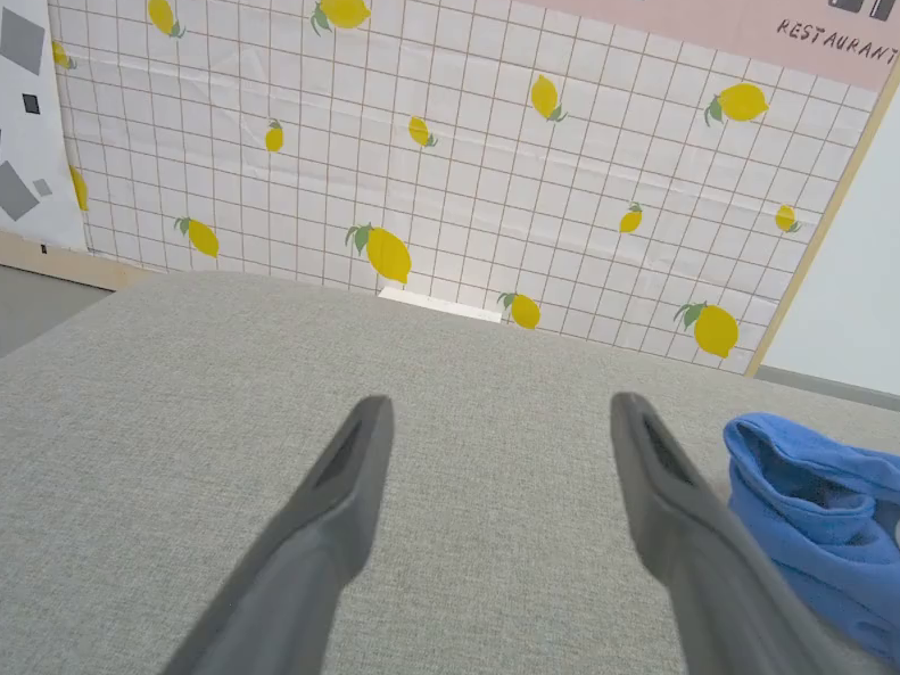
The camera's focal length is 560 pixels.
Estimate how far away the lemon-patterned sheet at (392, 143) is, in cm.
84.8
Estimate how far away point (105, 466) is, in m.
0.267
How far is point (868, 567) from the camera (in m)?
0.228
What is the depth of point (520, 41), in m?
0.750
